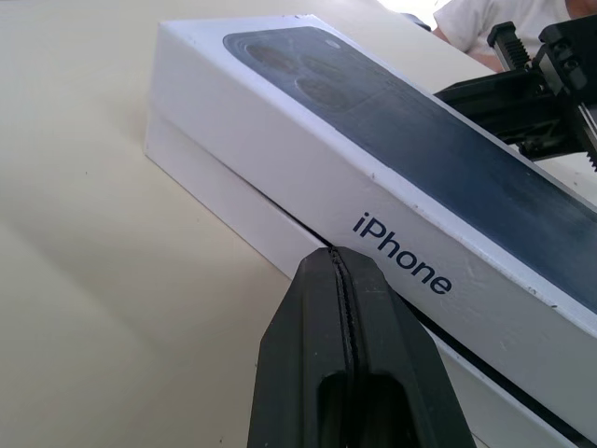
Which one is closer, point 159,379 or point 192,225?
point 159,379

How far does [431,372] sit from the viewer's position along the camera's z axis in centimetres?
6.1

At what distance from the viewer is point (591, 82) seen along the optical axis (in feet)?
0.470

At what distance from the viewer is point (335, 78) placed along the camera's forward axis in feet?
0.401

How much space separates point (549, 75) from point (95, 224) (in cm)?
18.4

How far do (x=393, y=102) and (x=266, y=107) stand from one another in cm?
6.1

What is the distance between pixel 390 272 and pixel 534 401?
1.87 inches

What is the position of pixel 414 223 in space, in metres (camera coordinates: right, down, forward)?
(0.027, -0.001, 0.083)

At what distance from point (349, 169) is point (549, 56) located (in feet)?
0.421

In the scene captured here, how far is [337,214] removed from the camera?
0.304 ft

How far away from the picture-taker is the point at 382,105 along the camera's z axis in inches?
4.86

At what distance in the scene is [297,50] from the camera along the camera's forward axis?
12.7 cm

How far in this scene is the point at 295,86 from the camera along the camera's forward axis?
10.1 centimetres

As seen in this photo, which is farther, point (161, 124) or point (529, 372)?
point (161, 124)

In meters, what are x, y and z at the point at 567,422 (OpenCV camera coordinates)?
(0.066, 0.047, 0.087)

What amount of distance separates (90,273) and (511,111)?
177 mm

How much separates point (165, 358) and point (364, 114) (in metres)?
0.085

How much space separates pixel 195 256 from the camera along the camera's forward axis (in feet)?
0.374

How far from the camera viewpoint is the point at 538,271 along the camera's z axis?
83mm

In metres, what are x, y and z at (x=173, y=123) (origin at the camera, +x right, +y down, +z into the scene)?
(-0.037, -0.031, 0.110)

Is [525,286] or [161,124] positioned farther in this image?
[161,124]
